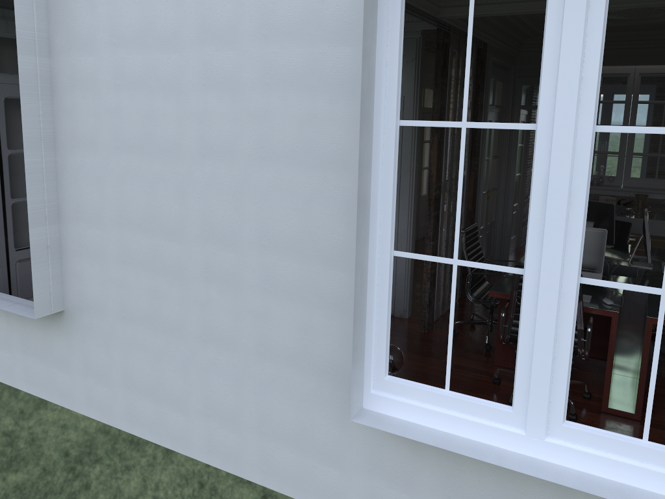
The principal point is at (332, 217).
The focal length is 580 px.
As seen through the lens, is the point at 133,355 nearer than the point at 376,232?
No

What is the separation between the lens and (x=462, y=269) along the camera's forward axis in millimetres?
6402

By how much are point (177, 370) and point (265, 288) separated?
2.80 ft

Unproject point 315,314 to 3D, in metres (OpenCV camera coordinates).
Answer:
(-0.08, 0.47, 2.80)

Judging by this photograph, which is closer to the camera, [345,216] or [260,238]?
[345,216]

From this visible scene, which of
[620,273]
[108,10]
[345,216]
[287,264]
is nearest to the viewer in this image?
[345,216]

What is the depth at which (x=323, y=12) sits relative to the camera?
2.56m

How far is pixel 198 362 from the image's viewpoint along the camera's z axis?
3.23 meters

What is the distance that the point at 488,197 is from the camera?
23.2ft

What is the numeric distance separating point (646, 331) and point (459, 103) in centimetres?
278

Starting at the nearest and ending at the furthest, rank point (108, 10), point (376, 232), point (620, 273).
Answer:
point (376, 232) → point (108, 10) → point (620, 273)

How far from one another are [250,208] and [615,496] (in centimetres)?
195

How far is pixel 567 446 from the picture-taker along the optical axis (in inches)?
85.4

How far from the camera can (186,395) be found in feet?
10.9

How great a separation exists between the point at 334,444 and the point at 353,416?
1.47 ft

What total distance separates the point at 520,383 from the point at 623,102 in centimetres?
610

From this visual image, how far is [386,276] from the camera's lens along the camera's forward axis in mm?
2453

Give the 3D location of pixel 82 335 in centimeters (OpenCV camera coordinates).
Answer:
(-161, 76, 370)

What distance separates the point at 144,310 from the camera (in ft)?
11.1

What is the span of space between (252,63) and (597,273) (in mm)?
2953

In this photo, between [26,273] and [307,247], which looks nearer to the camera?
[307,247]

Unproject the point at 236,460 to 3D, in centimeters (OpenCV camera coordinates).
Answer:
(-54, 135, 320)

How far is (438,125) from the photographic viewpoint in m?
2.28
